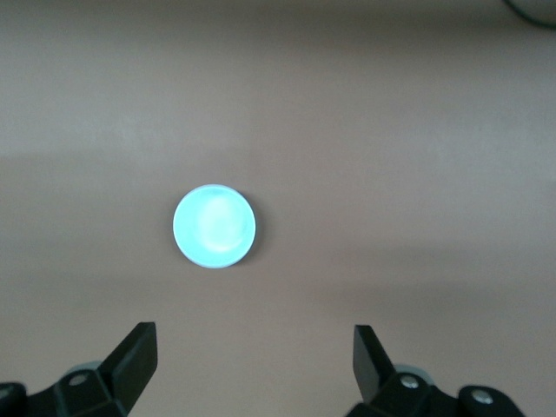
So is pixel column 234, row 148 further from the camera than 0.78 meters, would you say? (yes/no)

no

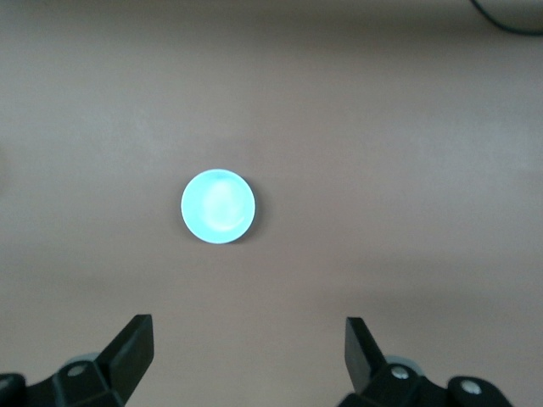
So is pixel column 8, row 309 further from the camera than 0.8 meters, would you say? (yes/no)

no

